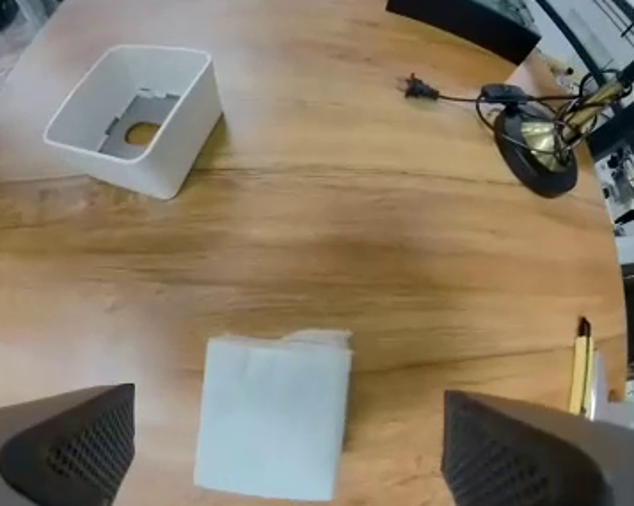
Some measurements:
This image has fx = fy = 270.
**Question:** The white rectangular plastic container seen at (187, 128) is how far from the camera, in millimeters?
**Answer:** 200 mm

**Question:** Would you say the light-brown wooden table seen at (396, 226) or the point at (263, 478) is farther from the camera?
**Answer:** The light-brown wooden table seen at (396, 226)

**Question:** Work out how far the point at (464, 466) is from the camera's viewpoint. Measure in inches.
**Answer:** 2.5 in

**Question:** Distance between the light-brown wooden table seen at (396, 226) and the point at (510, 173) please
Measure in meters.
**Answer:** 0.174 m

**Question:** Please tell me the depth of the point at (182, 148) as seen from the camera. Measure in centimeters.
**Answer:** 20.3 cm

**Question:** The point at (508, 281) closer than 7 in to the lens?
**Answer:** No

